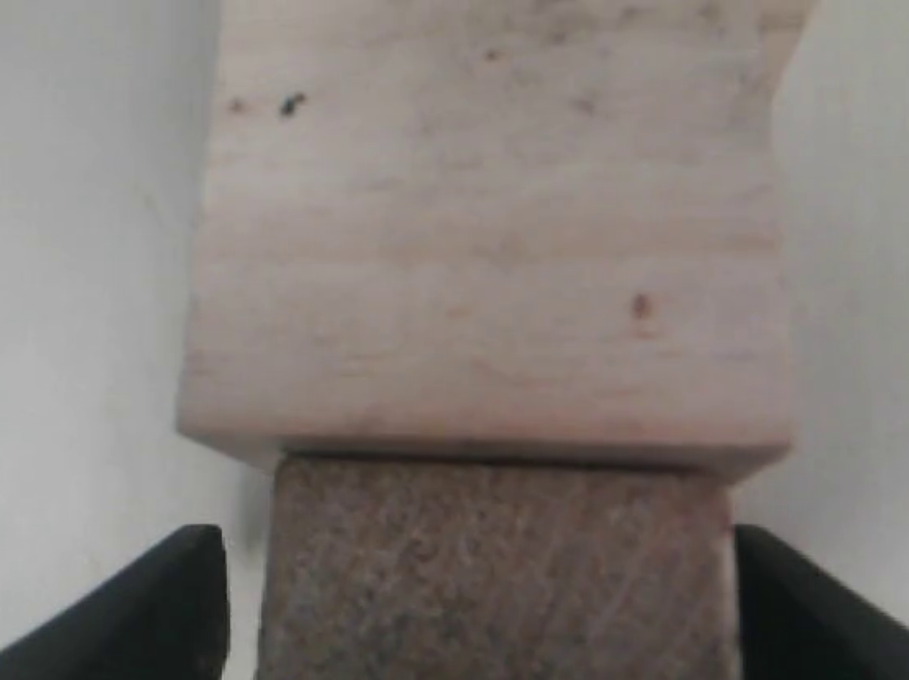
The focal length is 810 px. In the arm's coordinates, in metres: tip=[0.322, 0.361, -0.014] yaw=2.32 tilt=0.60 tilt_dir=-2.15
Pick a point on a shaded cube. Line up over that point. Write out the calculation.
Shaded cube: at (489, 639)
Spot straight below the gripper: (480, 588)
Error right in the picture ≈ 0.007 m
Error up in the picture ≈ -0.001 m
Picture right, in the arm's axes = (cos(yaw), sin(yaw)) = (cos(2.32), sin(2.32)) = (-0.681, 0.732)
Picture up, in the arm's axes = (-sin(yaw), cos(yaw)) = (-0.732, -0.681)
Move = error right × picture right + error up × picture up = 0.007 × (-0.681, 0.732) + (-0.001) × (-0.732, -0.681) = (-0.004, 0.006) m
Target = tip + move = (0.322, 0.361) + (-0.004, 0.006) = (0.318, 0.367) m
Length of the move = √((-0.004)² + 0.006²) = 0.007 m
Lined up before moving (within 0.02 m)? 0.007 < 0.02, so yes
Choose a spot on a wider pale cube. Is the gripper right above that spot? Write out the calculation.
Wider pale cube: at (489, 245)
Spot straight below the gripper: (480, 588)
Error right in the picture ≈ 0.008 m
Error up in the picture ≈ 0.034 m
Picture right, in the arm's axes = (cos(yaw), sin(yaw)) = (cos(2.32), sin(2.32)) = (-0.681, 0.732)
Picture up, in the arm's axes = (-sin(yaw), cos(yaw)) = (-0.732, -0.681)
Move = error right × picture right + error up × picture up = 0.008 × (-0.681, 0.732) + 0.034 × (-0.732, -0.681) = (-0.030, -0.017) m
Target = tip + move = (0.322, 0.361) + (-0.030, -0.017) = (0.292, 0.344) m
Length of the move = √((-0.030)² + (-0.017)²) = 0.034 m
Lined up (within 0.02 m)? 0.034 ≥ 0.02, so no
